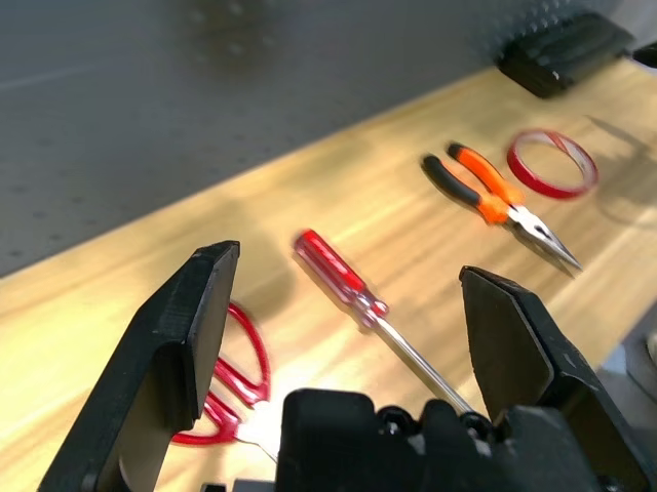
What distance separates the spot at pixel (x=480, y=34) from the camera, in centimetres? roughly 43.7 centimetres
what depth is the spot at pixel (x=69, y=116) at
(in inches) roughly 8.5 inches
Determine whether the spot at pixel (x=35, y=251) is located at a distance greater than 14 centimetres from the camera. yes
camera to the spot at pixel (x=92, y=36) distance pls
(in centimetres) roughly 19.8 centimetres
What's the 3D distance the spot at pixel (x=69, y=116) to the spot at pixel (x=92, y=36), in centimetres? roughly 4.5 centimetres
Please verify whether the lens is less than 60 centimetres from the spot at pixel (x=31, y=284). yes
